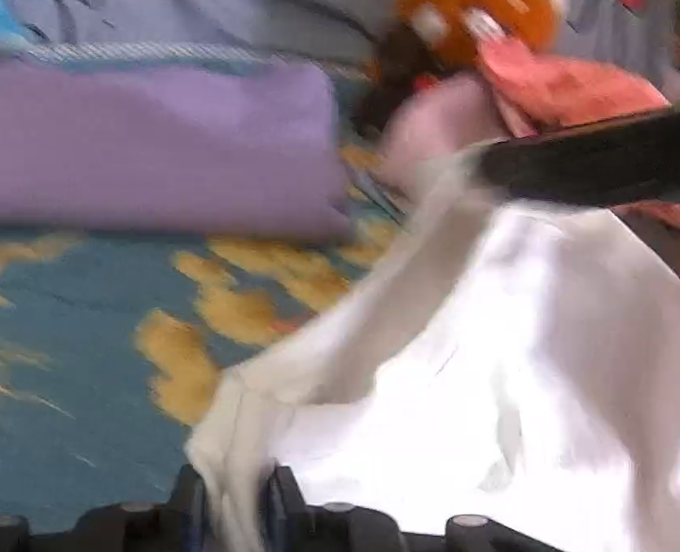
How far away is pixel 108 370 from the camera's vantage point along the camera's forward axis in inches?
9.59

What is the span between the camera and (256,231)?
33.8 cm

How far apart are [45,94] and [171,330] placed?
25.4cm

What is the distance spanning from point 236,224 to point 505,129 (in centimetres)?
27.3

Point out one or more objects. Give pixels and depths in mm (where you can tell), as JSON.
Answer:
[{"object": "white garment", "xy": [543, 383]}, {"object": "folded purple cloth", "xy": [63, 155], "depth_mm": 335}]

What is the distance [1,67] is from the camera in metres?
0.443

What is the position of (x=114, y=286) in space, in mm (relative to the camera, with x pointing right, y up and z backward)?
(-111, -5, -286)

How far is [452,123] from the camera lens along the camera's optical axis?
1.537ft

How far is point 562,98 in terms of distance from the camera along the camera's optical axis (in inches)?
18.05

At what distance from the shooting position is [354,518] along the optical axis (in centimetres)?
9.5

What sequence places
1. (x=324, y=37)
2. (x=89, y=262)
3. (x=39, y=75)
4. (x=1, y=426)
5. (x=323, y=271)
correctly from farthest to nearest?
(x=324, y=37), (x=39, y=75), (x=323, y=271), (x=89, y=262), (x=1, y=426)

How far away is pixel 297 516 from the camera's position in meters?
0.100

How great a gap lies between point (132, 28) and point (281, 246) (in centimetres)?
37.2

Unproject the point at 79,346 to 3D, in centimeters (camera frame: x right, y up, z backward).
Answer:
(-11.5, -3.0, -24.9)

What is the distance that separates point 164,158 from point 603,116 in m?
0.332

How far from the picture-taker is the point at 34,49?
544mm

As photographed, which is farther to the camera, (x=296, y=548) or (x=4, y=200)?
(x=4, y=200)

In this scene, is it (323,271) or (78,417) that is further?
(323,271)
